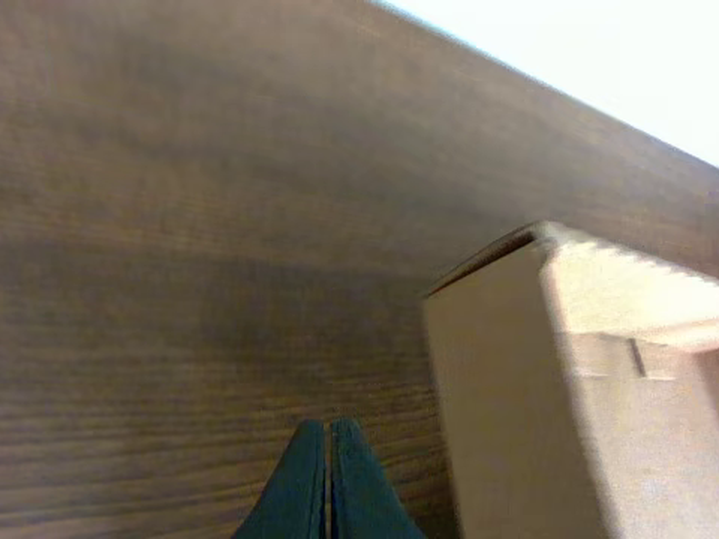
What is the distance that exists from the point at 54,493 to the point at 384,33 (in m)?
0.248

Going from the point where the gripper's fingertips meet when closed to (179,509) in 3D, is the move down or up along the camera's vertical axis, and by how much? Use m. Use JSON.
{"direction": "down", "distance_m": 0.045}

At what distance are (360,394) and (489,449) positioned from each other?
97 mm

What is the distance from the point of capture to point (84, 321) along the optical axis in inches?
5.89

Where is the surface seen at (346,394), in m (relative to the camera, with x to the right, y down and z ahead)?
(-0.006, 0.052, 0.202)

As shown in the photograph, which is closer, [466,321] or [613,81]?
[466,321]

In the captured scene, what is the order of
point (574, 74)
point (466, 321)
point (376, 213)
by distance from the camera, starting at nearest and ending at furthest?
point (466, 321) < point (376, 213) < point (574, 74)

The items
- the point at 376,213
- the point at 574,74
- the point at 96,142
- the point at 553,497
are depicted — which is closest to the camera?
the point at 553,497

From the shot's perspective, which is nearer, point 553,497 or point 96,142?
point 553,497

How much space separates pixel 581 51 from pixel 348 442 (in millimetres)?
328

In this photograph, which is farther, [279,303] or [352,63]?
[352,63]

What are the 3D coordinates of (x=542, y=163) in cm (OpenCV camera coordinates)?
(11.9, -6.9, 32.4)

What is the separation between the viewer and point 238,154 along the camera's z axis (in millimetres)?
193

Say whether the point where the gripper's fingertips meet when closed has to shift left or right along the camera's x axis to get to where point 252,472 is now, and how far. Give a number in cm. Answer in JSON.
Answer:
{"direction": "left", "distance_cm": 3.3}

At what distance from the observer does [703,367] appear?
0.738ft

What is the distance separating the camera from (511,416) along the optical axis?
110 mm

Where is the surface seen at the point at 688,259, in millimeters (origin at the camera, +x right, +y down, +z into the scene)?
(282, -8, 429)

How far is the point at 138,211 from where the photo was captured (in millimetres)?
166

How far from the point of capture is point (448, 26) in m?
0.286

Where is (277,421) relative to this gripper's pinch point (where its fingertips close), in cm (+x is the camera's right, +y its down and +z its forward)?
(-2.5, 2.3, 8.7)

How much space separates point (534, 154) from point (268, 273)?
0.689ft

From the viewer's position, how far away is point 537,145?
32.4cm

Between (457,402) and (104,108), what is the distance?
0.497 ft

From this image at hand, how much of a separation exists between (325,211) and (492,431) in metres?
0.126

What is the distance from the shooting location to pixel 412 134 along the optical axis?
0.255 meters

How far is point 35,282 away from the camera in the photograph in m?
0.144

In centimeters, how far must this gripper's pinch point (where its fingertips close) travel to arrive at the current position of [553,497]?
4.7
